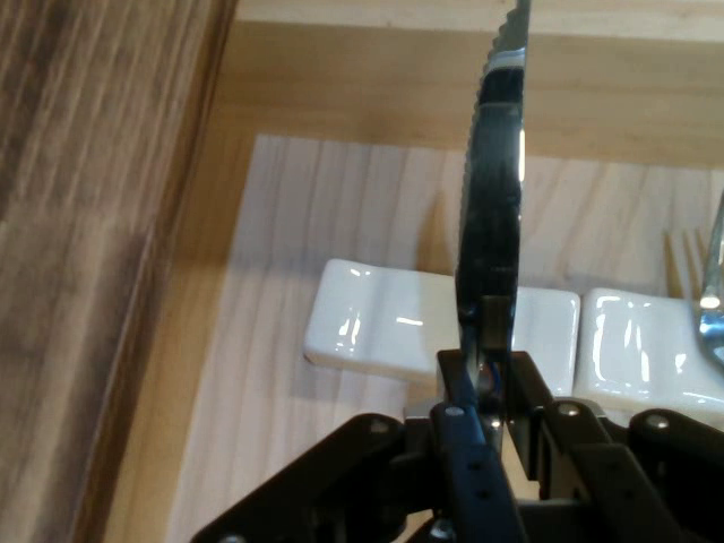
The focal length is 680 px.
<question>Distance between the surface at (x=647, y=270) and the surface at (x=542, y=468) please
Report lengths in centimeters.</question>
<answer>17.8 cm</answer>
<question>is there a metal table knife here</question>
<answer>Yes</answer>
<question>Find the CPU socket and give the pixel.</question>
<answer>Not found</answer>
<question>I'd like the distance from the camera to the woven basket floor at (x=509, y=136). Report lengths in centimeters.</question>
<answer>No woven basket floor visible</answer>
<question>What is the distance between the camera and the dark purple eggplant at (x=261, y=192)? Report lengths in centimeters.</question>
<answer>Not visible</answer>
